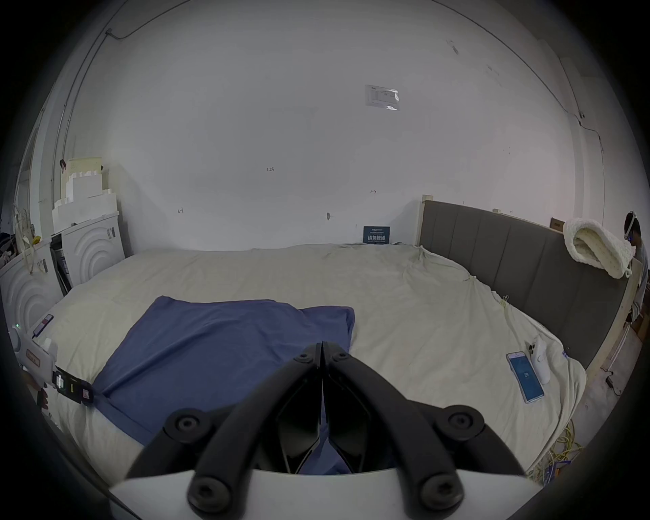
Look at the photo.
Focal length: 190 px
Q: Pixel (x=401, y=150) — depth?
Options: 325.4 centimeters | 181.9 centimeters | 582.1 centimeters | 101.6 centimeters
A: 101.6 centimeters
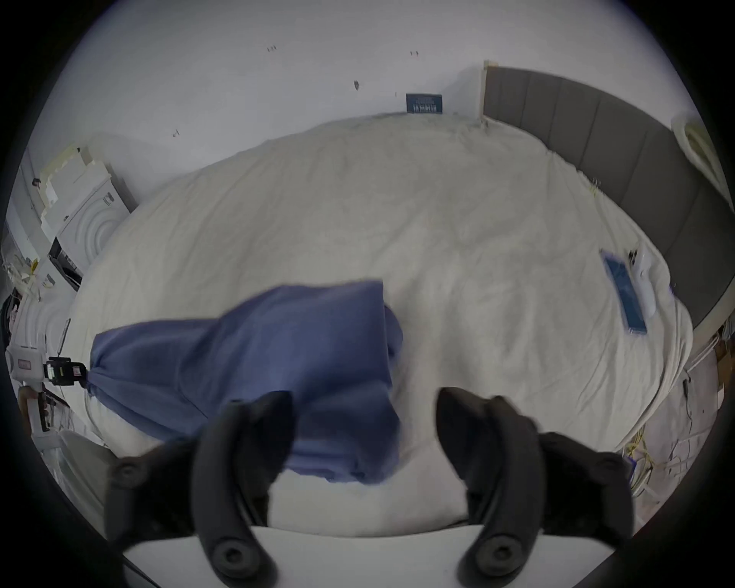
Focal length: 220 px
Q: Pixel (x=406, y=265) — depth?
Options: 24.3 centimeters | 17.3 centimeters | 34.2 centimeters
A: 24.3 centimeters
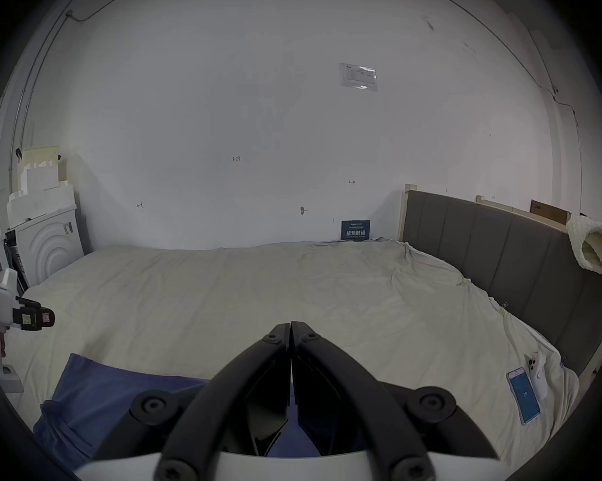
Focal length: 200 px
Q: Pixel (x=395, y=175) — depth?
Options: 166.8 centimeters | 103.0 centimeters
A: 103.0 centimeters
